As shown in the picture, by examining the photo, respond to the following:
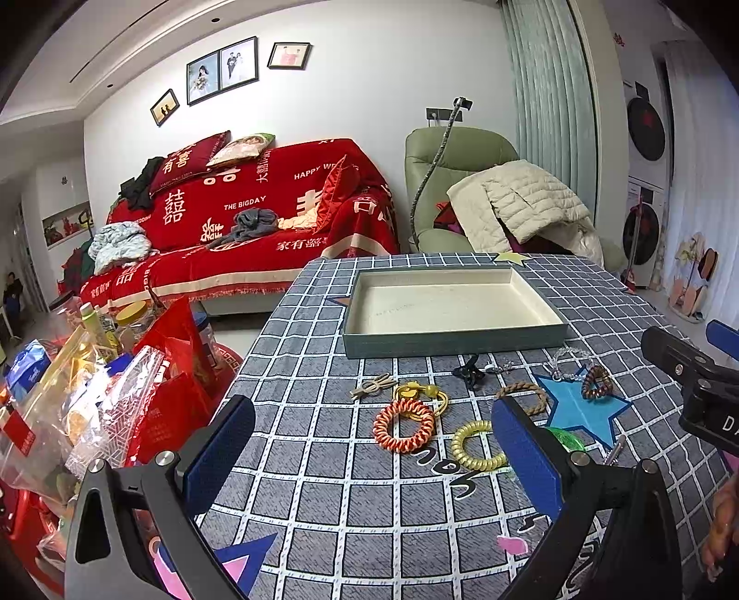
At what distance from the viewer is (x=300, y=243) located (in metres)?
1.21

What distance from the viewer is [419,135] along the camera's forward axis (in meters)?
1.29

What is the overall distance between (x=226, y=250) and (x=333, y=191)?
59.6 centimetres

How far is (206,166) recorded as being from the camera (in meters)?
1.50

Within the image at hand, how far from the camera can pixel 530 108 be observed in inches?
50.36

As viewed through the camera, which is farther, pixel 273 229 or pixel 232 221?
pixel 232 221

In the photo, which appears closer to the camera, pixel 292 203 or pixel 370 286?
pixel 370 286

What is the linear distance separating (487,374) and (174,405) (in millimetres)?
416

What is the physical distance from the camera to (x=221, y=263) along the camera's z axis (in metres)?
1.23

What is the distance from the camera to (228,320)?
5.064 feet

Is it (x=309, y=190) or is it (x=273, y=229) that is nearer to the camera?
(x=273, y=229)

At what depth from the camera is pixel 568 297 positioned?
1.426ft

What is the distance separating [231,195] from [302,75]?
1036 mm

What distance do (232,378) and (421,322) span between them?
20.13 inches

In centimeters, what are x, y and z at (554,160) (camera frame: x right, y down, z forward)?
(105.1, -90.1, 122.7)

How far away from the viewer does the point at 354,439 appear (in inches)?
9.42

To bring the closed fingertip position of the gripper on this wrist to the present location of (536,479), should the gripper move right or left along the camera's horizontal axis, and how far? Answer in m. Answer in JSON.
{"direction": "right", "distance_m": 0.049}

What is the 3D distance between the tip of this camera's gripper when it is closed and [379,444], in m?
0.13

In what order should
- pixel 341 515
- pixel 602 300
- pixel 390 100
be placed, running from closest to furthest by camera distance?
pixel 341 515 < pixel 602 300 < pixel 390 100

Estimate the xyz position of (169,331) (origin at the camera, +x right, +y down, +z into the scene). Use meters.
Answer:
(-0.409, 0.030, 0.467)

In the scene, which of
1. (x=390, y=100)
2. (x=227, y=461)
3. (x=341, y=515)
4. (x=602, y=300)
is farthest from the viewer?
(x=390, y=100)

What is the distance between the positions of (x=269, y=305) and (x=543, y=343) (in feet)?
4.08

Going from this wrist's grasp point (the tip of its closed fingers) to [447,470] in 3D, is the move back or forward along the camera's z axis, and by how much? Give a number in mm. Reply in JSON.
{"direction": "forward", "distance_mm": 71}

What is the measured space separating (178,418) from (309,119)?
6.616ft

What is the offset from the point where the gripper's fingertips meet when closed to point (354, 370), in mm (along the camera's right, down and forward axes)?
(-21, 28, 194)

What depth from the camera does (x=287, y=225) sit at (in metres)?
1.50

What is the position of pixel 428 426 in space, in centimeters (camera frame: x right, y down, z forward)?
(4.9, 9.7, 23.4)
